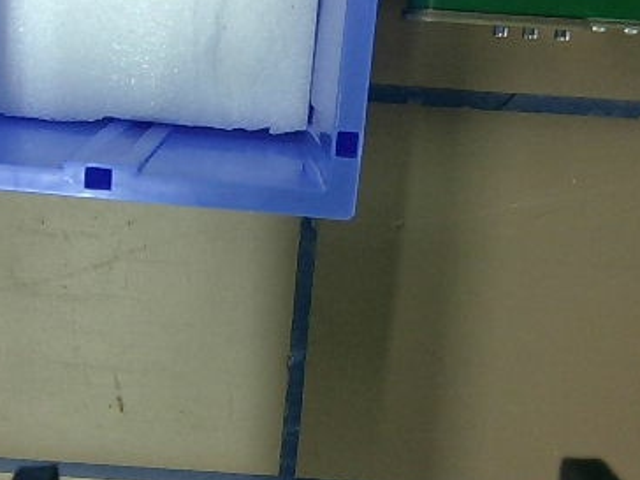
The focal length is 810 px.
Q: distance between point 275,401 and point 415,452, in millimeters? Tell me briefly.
Point 415,452 lies at a distance from point 275,401 of about 90 mm.
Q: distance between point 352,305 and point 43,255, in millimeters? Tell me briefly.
Point 43,255 lies at a distance from point 352,305 of about 179 mm.
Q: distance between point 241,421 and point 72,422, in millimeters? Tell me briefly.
Point 72,422 lies at a distance from point 241,421 of about 100 mm.
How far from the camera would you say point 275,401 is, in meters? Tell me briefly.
Point 275,401 has a depth from the camera of 0.486 m.
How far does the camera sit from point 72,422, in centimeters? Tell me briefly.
In this image, the depth of point 72,422 is roughly 47.9 cm.
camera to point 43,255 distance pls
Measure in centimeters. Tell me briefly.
In this image, the depth of point 43,255 is roughly 45.1 cm.
